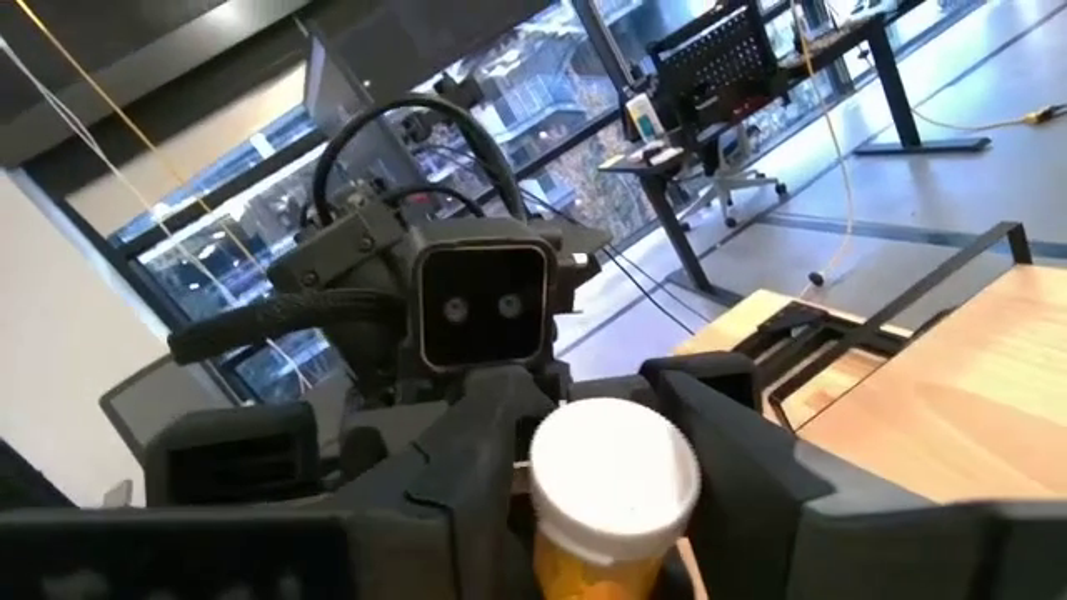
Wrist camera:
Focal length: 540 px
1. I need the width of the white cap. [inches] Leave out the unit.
1.0
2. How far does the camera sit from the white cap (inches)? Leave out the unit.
3.2
